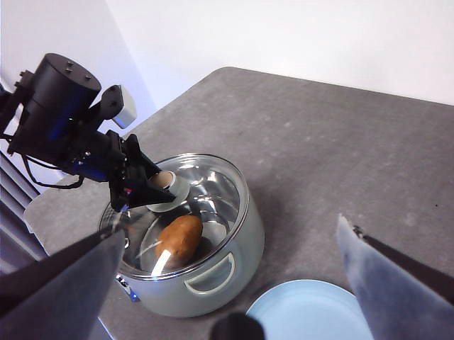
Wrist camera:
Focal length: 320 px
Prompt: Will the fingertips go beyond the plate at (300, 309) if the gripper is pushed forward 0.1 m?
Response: nope

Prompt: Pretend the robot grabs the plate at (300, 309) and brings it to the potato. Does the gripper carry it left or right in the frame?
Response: left

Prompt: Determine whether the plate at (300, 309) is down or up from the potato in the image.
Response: down

